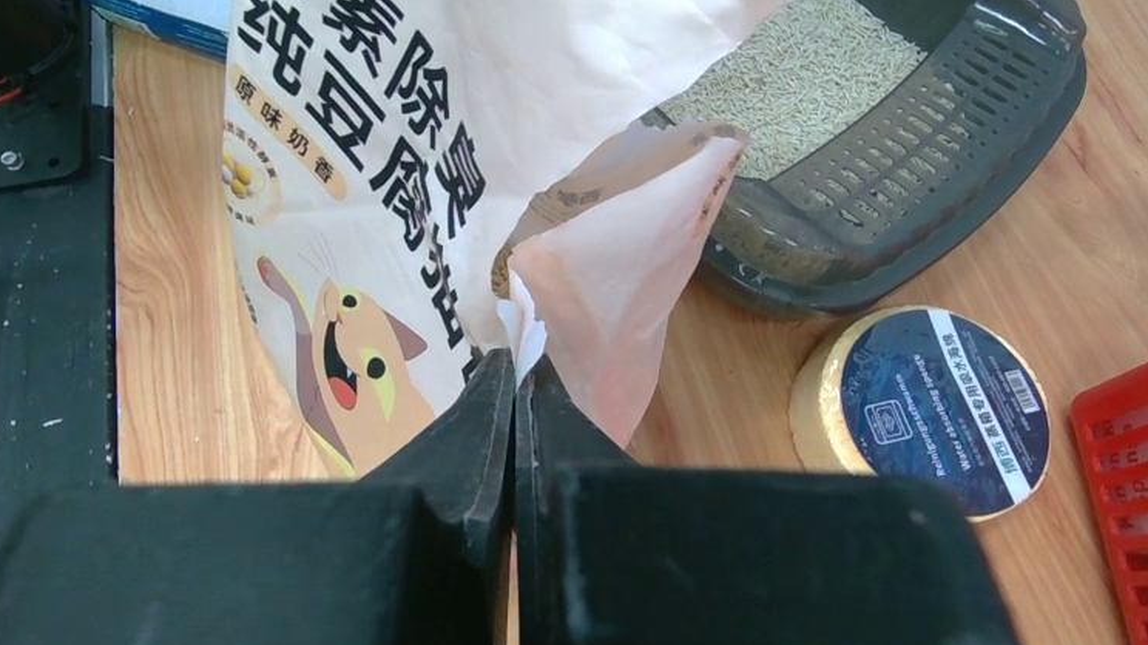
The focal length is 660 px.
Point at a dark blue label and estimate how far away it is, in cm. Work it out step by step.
Pixel: (945, 409)
Endpoints: (848, 362), (1047, 454)
Apparent span = √((1047 − 848)² + (454 − 362)²) = 219 px
Real span ≈ 9.4 cm
Depth = focal length × real span / apparent span = 660 × 9.4 / 219 = 28.3 cm
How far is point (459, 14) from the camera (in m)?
0.123
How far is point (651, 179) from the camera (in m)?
0.150
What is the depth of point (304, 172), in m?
0.187
